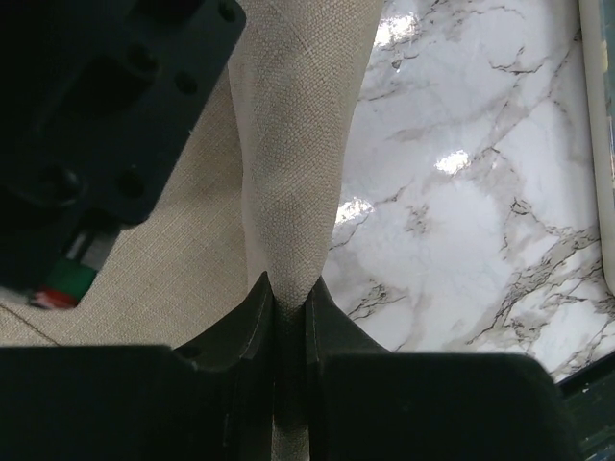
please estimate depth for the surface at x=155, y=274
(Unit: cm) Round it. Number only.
16
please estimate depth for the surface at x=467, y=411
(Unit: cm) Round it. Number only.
3
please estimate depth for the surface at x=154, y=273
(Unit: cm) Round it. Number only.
16
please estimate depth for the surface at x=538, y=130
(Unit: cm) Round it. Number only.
19
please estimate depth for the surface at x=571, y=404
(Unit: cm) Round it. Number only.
24
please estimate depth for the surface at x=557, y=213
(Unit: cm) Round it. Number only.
21
